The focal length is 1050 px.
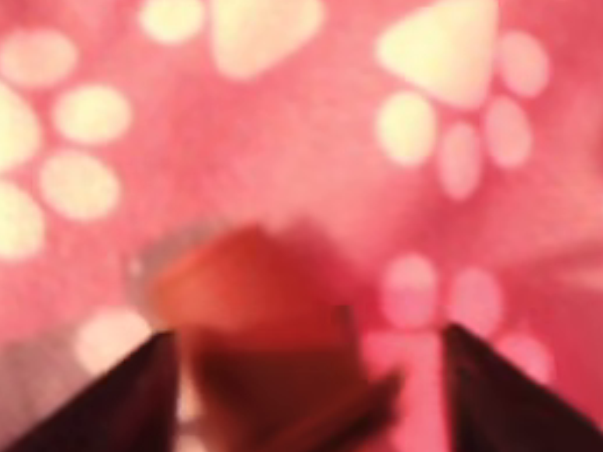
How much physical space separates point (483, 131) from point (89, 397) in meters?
0.083

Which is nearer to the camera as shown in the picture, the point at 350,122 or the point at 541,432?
the point at 541,432

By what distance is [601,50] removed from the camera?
0.574 ft

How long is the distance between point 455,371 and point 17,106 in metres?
0.074

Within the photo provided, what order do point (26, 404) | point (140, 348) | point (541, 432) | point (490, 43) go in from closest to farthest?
point (541, 432), point (140, 348), point (26, 404), point (490, 43)

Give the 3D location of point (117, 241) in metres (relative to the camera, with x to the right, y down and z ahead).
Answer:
(-0.027, 0.002, 0.153)

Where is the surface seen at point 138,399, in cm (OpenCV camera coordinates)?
(-1.7, 1.8, 10.9)

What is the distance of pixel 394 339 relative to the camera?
16.0 centimetres

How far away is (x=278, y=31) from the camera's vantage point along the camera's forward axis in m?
0.161

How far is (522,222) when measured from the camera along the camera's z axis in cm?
16.8

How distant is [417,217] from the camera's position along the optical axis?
0.534ft

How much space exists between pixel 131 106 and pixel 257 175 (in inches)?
0.85

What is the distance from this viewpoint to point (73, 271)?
0.495 ft

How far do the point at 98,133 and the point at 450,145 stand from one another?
0.055 m

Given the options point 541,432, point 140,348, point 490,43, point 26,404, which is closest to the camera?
point 541,432

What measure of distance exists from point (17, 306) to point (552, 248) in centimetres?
8.3

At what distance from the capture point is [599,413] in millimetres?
168

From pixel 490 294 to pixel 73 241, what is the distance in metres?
0.064

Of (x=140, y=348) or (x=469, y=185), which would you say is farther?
(x=469, y=185)

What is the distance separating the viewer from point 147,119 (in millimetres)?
155

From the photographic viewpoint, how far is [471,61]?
168 mm

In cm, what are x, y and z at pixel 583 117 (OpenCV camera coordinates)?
(4.6, -1.8, 17.3)

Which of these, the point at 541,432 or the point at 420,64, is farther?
the point at 420,64
